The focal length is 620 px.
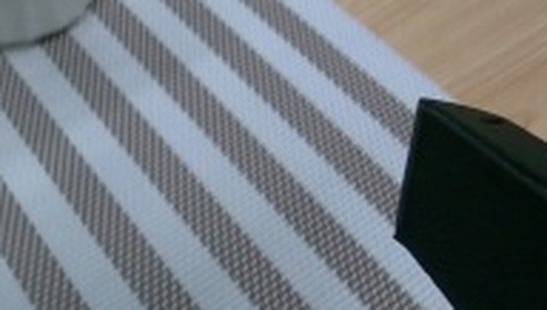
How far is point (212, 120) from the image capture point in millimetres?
187

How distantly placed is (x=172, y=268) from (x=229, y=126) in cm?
4.9

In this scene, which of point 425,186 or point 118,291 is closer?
point 425,186

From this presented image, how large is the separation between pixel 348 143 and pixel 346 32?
0.046 meters

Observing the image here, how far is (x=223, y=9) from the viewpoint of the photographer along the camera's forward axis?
8.46 inches

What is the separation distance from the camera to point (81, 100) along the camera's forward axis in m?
0.184

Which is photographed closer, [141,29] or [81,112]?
[81,112]

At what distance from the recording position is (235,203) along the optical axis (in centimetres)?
17.3

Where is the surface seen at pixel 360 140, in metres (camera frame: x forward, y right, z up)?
(0.192, 0.024, 0.004)

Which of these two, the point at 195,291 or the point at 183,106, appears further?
the point at 183,106

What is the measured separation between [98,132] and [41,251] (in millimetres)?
41

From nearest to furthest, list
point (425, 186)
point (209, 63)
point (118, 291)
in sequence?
point (425, 186) → point (118, 291) → point (209, 63)

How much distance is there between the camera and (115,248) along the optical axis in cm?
15.9

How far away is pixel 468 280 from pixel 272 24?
0.135 metres

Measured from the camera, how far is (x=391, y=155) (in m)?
0.191

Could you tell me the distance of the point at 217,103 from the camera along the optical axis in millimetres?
192

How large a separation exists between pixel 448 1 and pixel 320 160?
8.7cm

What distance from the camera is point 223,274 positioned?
0.160 m

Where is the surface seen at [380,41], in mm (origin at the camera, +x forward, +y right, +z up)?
(217, 34, 38)

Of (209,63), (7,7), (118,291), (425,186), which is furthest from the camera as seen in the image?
(209,63)

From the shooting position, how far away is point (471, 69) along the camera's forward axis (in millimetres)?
216

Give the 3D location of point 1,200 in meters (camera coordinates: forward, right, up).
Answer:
(0.160, -0.075, -0.013)

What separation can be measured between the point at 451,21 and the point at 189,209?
0.118 metres
